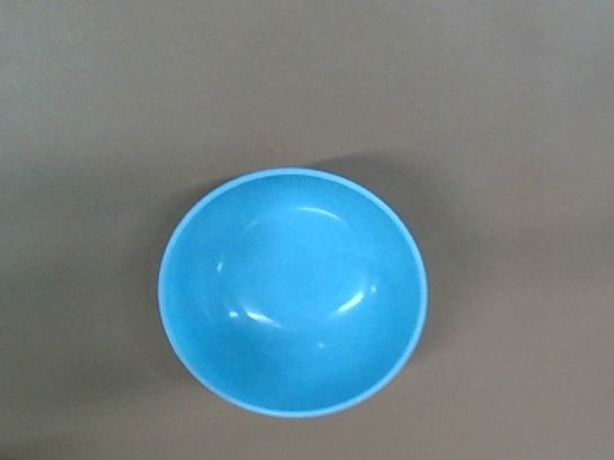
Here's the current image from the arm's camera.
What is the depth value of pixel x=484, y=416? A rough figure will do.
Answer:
approximately 41 centimetres
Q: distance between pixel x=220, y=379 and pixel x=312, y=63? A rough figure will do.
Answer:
approximately 18 centimetres
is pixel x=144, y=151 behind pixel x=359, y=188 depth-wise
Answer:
yes
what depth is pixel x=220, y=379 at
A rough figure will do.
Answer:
approximately 35 centimetres
